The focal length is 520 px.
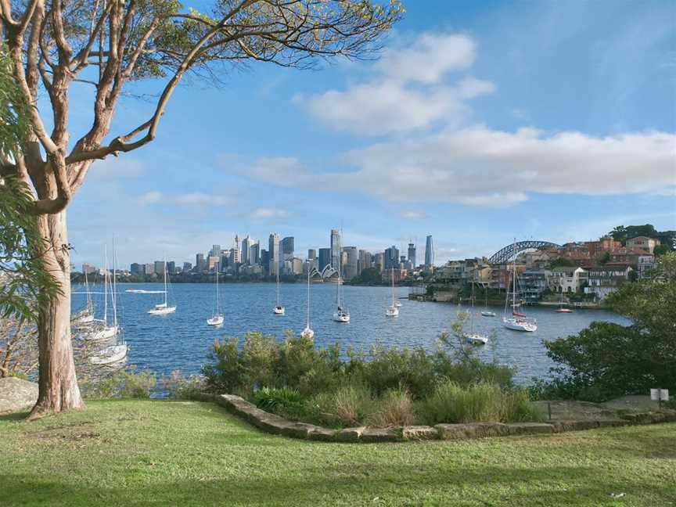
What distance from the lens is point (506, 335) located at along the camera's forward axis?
49.1 m

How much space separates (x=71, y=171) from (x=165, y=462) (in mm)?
5727

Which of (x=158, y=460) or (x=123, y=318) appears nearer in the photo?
(x=158, y=460)

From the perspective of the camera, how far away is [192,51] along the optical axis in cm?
912

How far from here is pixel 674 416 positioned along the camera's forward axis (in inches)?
274

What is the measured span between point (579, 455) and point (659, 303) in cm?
631

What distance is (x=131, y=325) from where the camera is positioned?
2228 inches

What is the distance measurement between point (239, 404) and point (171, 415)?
1.11 m

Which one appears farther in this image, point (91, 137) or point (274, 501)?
point (91, 137)

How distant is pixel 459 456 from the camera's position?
509cm

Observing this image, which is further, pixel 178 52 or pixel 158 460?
pixel 178 52

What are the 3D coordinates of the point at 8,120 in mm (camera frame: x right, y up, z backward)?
(-2723, 1095, -4266)

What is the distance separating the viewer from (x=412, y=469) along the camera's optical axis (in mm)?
4660

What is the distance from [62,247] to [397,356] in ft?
20.0

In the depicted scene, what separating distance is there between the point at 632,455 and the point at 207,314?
73197 mm

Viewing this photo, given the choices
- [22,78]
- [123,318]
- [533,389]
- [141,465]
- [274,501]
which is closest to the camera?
[274,501]

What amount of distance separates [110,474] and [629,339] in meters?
9.43

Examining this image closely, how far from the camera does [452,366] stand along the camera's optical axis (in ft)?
32.8

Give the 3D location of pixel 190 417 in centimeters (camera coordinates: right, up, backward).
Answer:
(-215, -239, -755)

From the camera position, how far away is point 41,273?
442 centimetres

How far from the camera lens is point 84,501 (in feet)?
13.2

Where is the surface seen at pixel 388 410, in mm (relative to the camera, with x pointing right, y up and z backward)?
(663, -2062, -6789)

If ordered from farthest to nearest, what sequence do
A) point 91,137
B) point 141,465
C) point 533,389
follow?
point 533,389 → point 91,137 → point 141,465
